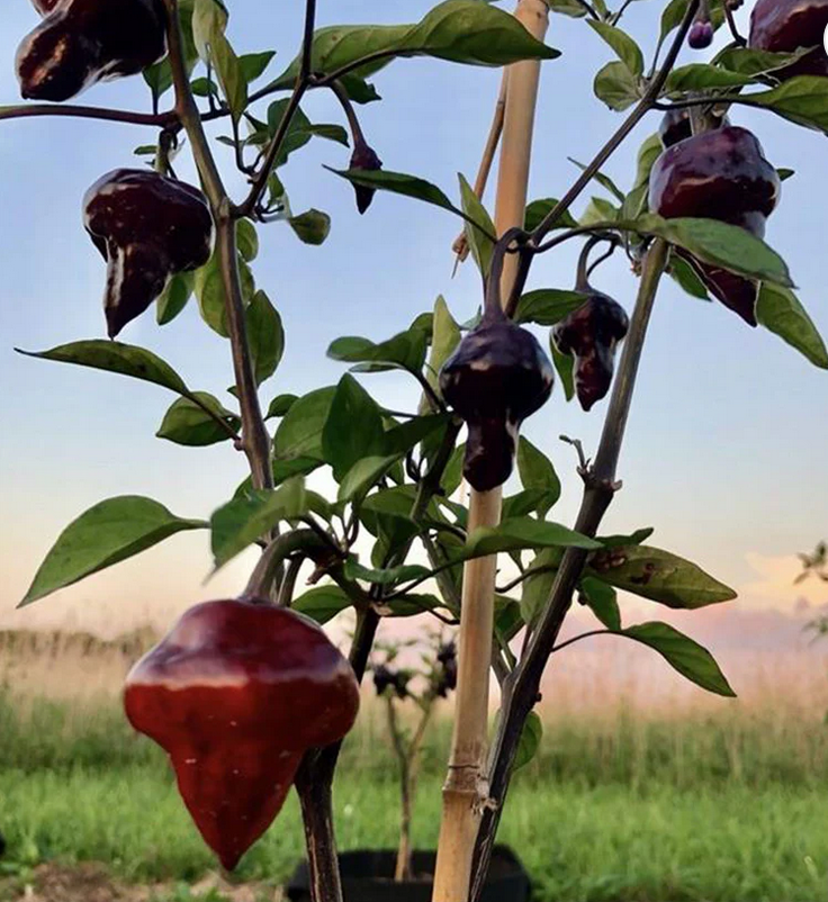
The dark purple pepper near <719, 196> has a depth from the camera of 42.8 cm.
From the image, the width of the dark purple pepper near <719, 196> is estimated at 3.1 cm.
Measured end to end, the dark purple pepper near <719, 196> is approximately 4.6 cm.
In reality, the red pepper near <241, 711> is 4.4 cm wide.
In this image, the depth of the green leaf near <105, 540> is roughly 37.6 cm.
